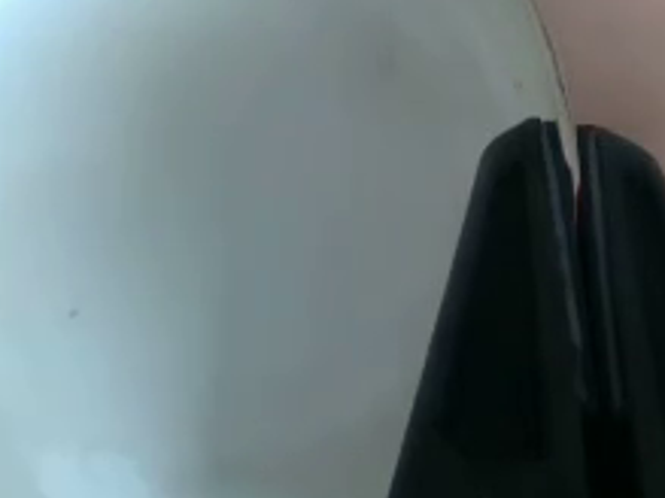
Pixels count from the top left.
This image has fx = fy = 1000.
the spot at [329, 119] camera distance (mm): 193
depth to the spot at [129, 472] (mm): 206
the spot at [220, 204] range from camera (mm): 205
